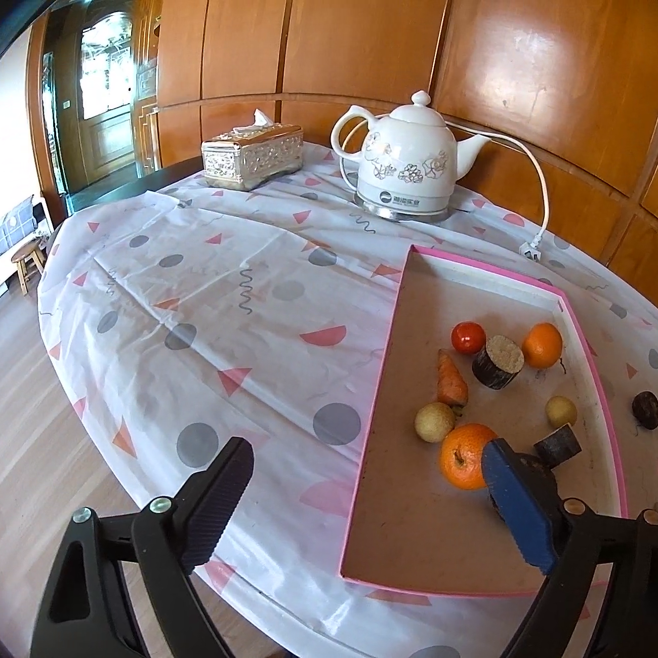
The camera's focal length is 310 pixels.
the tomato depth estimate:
23.1 centimeters
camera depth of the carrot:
20.2 centimeters
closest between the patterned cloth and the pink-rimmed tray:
the pink-rimmed tray
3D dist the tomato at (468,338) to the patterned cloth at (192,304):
24.2 centimeters
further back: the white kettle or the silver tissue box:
the silver tissue box
